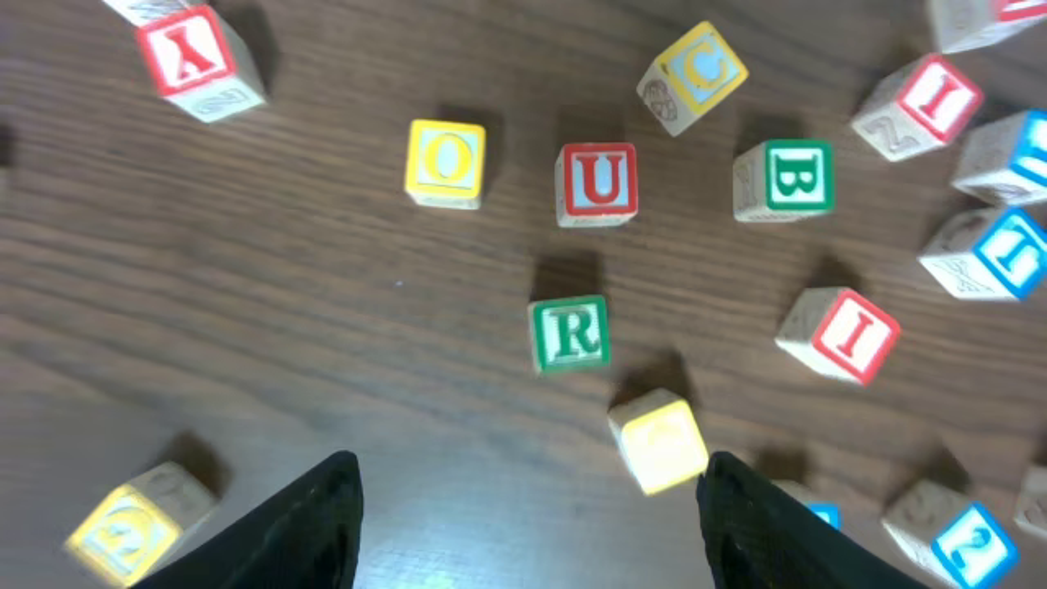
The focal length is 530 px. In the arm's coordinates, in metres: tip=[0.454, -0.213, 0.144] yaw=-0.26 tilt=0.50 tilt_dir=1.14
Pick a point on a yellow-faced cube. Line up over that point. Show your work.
Yellow-faced cube: at (449, 144)
Spot straight below the gripper: (493, 381)
Error right in the image ≈ -0.021 m
Error up in the image ≈ 0.097 m
Image right, in the arm's axes = (cos(yaw), sin(yaw)) = (cos(-0.26), sin(-0.26)) = (0.966, -0.257)
Image up, in the arm's axes = (-sin(yaw), cos(yaw)) = (0.257, 0.966)
Move = error right × image right + error up × image up = -0.021 × (0.966, -0.257) + 0.097 × (0.257, 0.966) = (0.005, 0.099) m
Target = tip + move = (0.454, -0.213) + (0.005, 0.099) = (0.459, -0.114) m
Distance to move = √(0.005² + 0.099²) = 0.099 m
Lined up to begin with (within 0.02 m)? 0.099 ≥ 0.02, so no
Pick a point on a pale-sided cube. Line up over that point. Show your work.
Pale-sided cube: at (913, 115)
Spot straight below the gripper: (493, 381)
Error right in the image ≈ 0.176 m
Error up in the image ≈ 0.117 m
Image right, in the arm's axes = (cos(yaw), sin(yaw)) = (cos(-0.26), sin(-0.26)) = (0.966, -0.257)
Image up, in the arm's axes = (-sin(yaw), cos(yaw)) = (0.257, 0.966)
Move = error right × image right + error up × image up = 0.176 × (0.966, -0.257) + 0.117 × (0.257, 0.966) = (0.200, 0.068) m
Target = tip + move = (0.454, -0.213) + (0.200, 0.068) = (0.654, -0.145) m
Distance to move = √(0.200² + 0.068²) = 0.211 m
Lined up to begin with (within 0.02 m)? 0.211 ≥ 0.02, so no
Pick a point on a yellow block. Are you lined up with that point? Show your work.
Yellow block: at (704, 67)
Spot straight below the gripper: (493, 381)
Error right in the image ≈ 0.084 m
Error up in the image ≈ 0.133 m
Image right, in the arm's axes = (cos(yaw), sin(yaw)) = (cos(-0.26), sin(-0.26)) = (0.966, -0.257)
Image up, in the arm's axes = (-sin(yaw), cos(yaw)) = (0.257, 0.966)
Move = error right × image right + error up × image up = 0.084 × (0.966, -0.257) + 0.133 × (0.257, 0.966) = (0.115, 0.107) m
Target = tip + move = (0.454, -0.213) + (0.115, 0.107) = (0.569, -0.106) m
Distance to move = √(0.115² + 0.107²) = 0.157 m
Lined up (within 0.02 m)? 0.157 ≥ 0.02, so no
